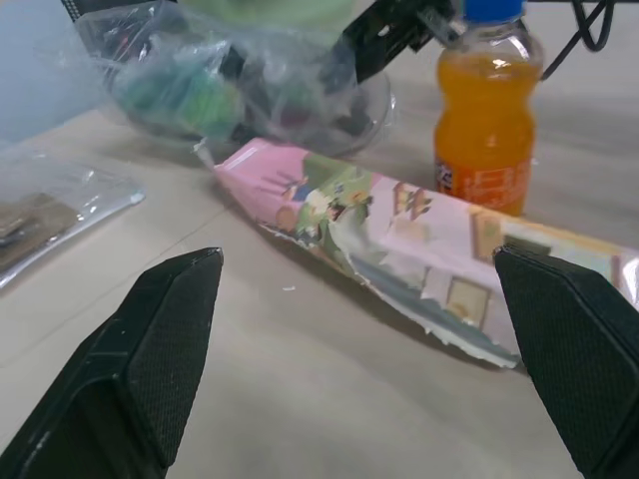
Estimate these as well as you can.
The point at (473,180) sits 23.4 cm from the camera.
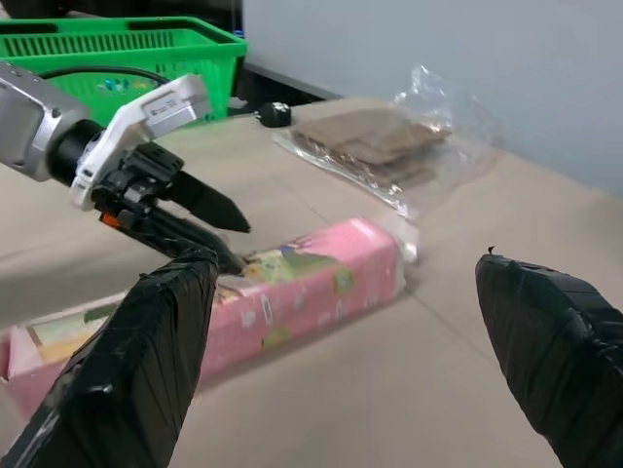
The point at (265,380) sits 26.9 cm from the camera.
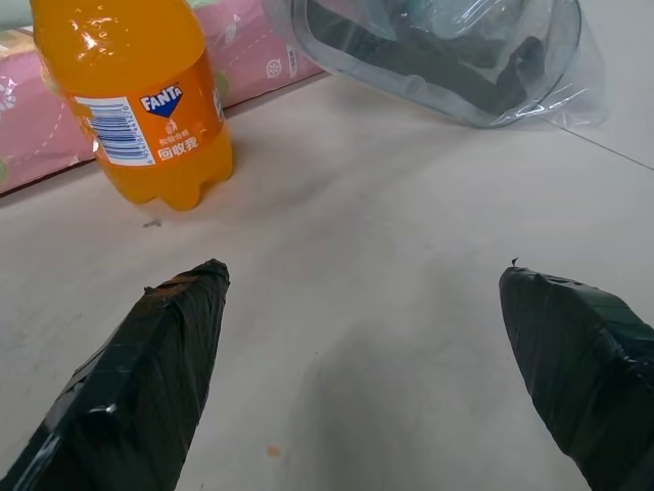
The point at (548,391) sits 7.9 cm from the camera.
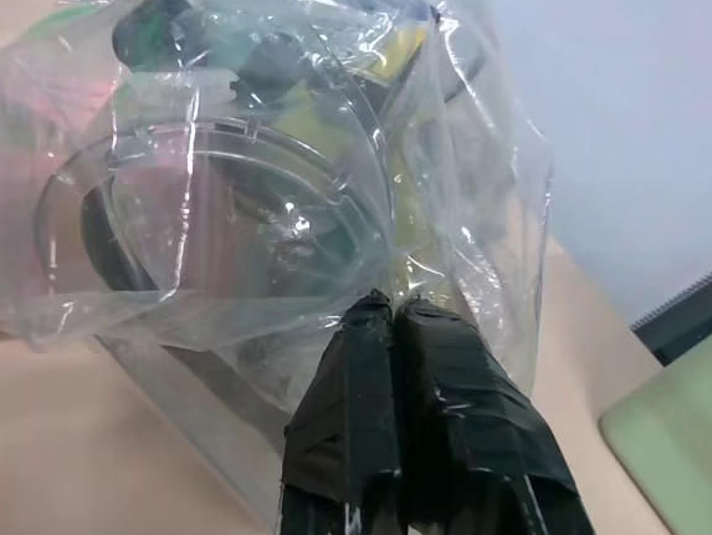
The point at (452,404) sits 6.1 cm from the camera.
